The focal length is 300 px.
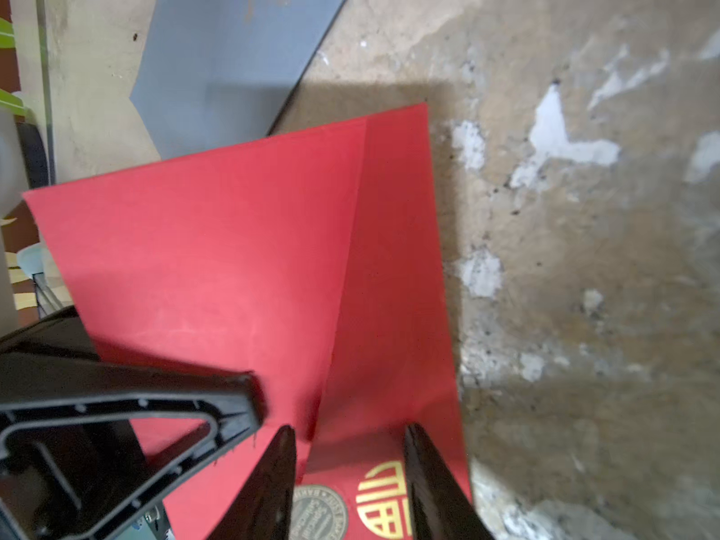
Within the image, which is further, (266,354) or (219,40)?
(219,40)

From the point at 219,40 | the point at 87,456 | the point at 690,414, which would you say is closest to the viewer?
the point at 690,414

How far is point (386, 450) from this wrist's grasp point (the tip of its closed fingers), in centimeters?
1.2

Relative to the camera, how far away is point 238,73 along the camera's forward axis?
0.13m

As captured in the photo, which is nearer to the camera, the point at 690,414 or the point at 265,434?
the point at 690,414

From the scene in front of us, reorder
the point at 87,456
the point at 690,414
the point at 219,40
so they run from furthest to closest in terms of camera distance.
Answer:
the point at 219,40, the point at 87,456, the point at 690,414

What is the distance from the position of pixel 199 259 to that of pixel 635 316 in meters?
0.11

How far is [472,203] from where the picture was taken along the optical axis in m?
0.09

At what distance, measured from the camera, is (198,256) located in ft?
0.28

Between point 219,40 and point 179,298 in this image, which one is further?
point 219,40

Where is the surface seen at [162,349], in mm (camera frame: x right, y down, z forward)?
(-63, 23, 93)

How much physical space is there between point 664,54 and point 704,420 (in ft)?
0.24

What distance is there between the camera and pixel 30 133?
30.8cm

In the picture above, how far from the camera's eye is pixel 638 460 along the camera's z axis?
7.8 cm

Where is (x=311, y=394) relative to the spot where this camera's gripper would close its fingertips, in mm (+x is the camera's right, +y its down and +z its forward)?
(-12, -13, 2)

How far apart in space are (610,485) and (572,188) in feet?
0.24

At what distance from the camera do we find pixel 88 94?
22.6 centimetres

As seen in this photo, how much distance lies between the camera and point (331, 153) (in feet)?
0.26

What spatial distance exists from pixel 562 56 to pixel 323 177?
6.3 cm

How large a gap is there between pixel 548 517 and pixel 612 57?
0.11 metres

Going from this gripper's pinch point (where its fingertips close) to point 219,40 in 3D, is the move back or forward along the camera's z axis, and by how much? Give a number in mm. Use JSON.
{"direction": "forward", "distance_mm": 38}

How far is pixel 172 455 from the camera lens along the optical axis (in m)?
0.10

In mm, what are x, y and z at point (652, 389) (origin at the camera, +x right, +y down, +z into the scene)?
(68, 26, 74)

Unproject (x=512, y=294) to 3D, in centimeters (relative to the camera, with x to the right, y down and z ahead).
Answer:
(4.2, 0.6, 8.6)

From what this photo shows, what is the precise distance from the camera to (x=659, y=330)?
0.235 ft

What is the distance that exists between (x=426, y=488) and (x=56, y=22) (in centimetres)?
40.0

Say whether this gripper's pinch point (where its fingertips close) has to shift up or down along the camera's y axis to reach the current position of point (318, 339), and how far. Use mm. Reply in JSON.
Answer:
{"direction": "up", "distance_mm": 31}
